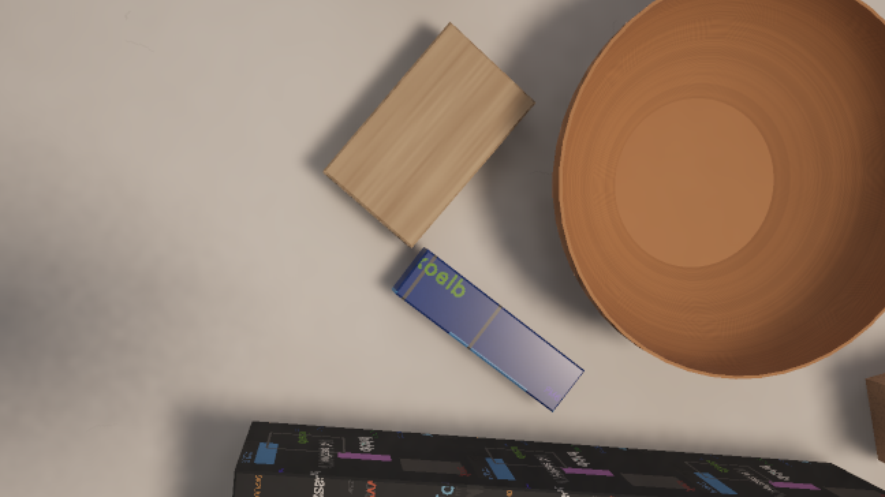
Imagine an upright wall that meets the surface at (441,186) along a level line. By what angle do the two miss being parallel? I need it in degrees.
about 90°
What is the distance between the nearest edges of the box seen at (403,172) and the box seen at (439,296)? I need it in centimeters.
about 0.5 centimeters
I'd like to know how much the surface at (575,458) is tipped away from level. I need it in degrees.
about 90°
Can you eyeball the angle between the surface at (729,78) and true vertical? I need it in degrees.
about 60°
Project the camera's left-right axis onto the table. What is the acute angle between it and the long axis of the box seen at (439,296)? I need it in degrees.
about 38°
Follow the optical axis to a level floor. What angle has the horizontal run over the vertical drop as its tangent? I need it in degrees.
about 9°
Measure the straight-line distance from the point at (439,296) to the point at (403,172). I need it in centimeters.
about 5.0 centimeters
